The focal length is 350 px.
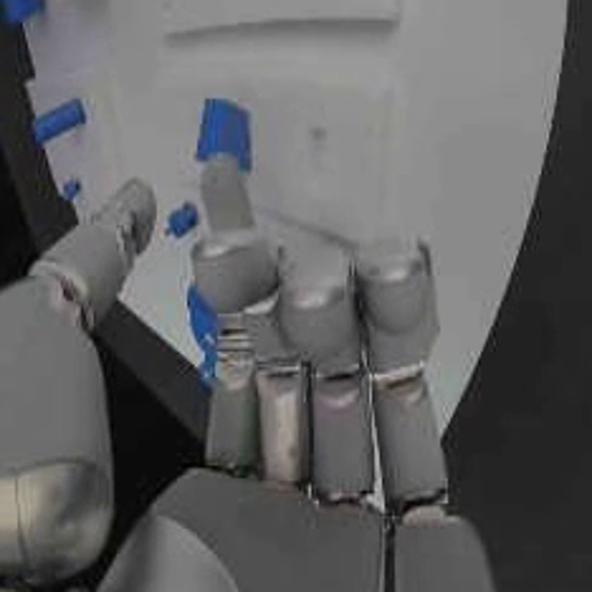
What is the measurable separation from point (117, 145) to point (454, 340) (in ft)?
0.73

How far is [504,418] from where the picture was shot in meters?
0.16

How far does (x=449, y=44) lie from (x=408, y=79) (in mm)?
18

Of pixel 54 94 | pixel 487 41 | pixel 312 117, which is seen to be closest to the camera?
pixel 487 41

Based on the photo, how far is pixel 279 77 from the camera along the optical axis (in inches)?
4.90

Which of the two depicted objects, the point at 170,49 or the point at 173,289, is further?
the point at 173,289

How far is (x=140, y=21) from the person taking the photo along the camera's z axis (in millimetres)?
152

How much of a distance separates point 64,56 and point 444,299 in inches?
11.28

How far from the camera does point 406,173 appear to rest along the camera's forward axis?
128 millimetres

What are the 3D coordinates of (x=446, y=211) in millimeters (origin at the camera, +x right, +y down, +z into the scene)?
(57, -24, 126)

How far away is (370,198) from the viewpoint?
13.0 cm

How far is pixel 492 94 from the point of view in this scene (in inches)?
3.90

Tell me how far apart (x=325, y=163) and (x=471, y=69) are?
60 millimetres

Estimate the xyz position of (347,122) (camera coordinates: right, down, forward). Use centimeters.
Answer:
(2.0, -4.9, 12.0)

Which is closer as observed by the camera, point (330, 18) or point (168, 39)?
point (330, 18)

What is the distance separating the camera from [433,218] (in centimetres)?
13.0

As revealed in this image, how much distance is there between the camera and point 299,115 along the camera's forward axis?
0.420 ft

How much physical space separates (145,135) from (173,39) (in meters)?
0.06

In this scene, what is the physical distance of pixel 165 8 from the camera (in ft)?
0.43

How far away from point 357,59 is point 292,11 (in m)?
0.03

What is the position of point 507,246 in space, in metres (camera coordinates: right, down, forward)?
(0.078, -0.013, 0.118)

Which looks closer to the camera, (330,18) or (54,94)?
(330,18)

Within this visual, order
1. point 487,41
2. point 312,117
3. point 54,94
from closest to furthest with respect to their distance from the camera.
point 487,41 → point 312,117 → point 54,94
